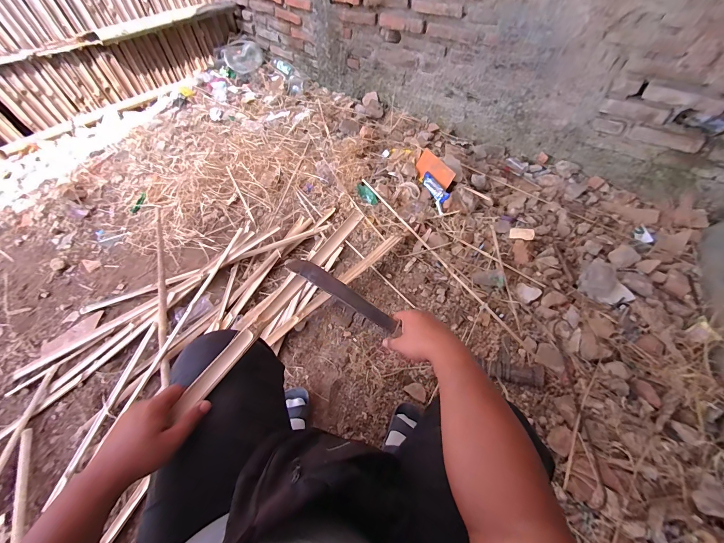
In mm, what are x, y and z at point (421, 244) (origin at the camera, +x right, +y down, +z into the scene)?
(215, -98, 1120)

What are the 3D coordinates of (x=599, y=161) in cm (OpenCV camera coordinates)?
(95.4, -44.3, 124.9)

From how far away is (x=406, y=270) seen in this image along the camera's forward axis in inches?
43.10

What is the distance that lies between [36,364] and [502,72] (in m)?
1.888

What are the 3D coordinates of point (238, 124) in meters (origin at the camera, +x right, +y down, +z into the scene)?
(-0.601, -0.717, 1.517)

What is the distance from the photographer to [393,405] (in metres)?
0.849

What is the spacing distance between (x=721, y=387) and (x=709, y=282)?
0.371 meters

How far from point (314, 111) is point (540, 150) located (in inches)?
42.22

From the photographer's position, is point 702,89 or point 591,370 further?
point 702,89

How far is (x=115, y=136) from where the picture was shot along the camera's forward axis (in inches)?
65.89

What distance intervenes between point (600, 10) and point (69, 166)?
2.272 meters

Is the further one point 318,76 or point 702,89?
point 318,76

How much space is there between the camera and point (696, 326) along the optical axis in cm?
91.5

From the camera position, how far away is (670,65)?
3.231ft

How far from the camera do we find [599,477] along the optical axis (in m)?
0.704

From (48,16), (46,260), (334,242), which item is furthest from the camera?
(48,16)

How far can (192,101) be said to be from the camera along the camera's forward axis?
170.5cm

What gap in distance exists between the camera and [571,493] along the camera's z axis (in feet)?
2.346

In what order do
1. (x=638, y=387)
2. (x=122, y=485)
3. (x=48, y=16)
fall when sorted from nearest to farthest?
(x=122, y=485) < (x=638, y=387) < (x=48, y=16)

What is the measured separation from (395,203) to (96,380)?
3.627 ft

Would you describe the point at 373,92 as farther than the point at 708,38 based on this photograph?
Yes

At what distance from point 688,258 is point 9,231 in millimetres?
2611

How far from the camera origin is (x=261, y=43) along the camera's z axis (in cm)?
194.9
